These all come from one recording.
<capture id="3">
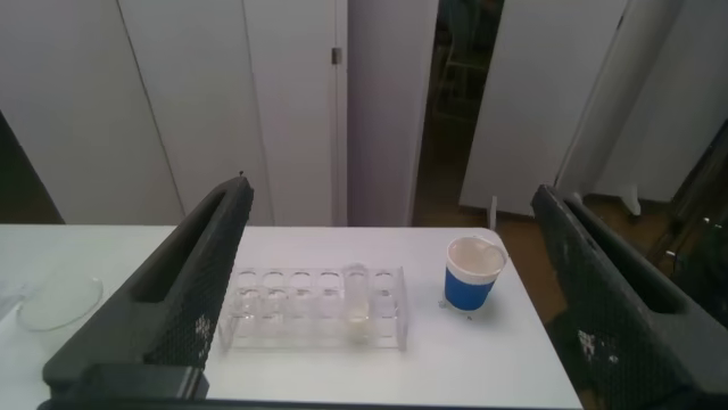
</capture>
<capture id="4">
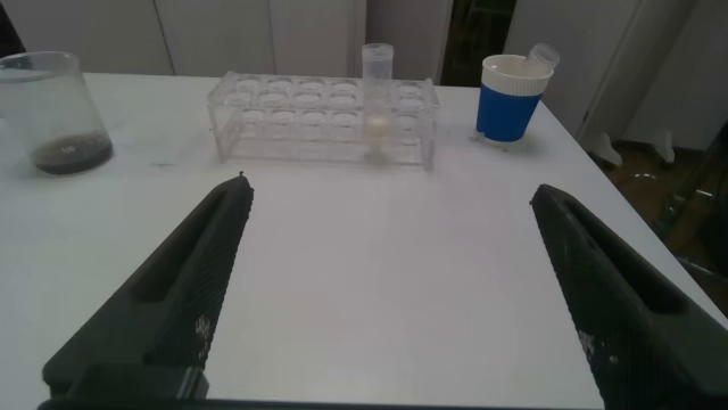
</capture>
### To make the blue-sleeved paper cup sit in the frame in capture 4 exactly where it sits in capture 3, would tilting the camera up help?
Yes.

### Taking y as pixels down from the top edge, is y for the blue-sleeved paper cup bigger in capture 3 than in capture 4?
Yes.

